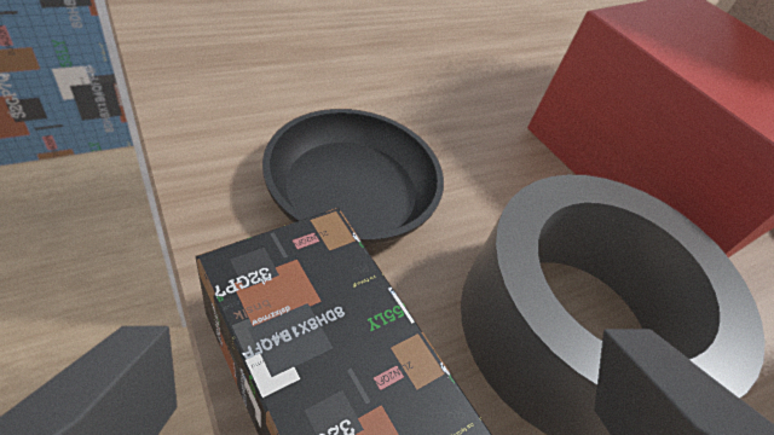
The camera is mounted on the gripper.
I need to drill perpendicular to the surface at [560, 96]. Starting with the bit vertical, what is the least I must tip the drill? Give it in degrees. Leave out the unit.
90
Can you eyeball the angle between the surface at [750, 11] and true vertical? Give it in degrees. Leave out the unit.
0
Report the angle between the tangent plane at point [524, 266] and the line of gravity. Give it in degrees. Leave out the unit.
90
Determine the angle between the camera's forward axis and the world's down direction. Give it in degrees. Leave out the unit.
41
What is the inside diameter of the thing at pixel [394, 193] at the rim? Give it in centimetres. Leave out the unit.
8.6
